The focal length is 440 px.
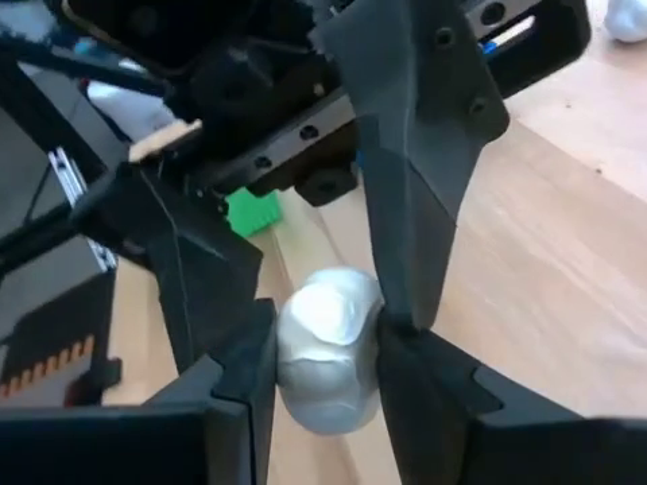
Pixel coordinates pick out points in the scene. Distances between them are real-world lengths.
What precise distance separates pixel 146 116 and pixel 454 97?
2105 millimetres

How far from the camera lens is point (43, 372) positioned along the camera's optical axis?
65.52 inches

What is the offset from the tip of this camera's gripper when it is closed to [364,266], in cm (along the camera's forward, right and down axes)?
(23.3, 2.8, -0.1)

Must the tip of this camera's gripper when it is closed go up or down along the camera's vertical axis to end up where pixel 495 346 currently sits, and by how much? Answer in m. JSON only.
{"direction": "down", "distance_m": 0.042}

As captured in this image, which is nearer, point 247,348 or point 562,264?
point 247,348

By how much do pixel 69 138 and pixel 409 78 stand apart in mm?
500

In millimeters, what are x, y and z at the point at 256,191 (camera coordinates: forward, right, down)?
(172, -27, -20)

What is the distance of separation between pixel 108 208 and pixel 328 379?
0.104 meters

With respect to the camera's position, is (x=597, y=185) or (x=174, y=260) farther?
(x=597, y=185)

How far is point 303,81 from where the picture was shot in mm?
138

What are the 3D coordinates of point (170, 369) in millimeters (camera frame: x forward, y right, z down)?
(341, -123, 102)

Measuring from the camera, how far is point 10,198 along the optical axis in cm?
301.2

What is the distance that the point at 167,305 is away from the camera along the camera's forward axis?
0.126m

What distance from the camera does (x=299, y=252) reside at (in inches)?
15.00

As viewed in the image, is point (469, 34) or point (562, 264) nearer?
point (469, 34)

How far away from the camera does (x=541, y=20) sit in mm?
133

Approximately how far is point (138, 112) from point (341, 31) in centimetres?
211.3

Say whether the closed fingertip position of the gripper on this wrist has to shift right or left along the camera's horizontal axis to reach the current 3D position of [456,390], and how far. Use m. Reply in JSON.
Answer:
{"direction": "right", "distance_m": 0.017}

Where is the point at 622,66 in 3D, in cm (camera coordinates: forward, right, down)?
(39.1, 25.4, -15.0)

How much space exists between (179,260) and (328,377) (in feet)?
0.212

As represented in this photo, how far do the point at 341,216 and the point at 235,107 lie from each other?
0.256 metres

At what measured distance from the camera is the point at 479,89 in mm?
122

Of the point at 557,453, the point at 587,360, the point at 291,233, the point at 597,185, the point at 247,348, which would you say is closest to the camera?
the point at 557,453

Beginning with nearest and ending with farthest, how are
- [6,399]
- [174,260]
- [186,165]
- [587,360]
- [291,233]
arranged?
[174,260] < [186,165] < [587,360] < [291,233] < [6,399]

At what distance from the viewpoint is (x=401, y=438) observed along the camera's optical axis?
0.086 meters

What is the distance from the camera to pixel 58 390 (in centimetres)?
156.6

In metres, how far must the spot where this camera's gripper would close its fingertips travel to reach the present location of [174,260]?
0.056
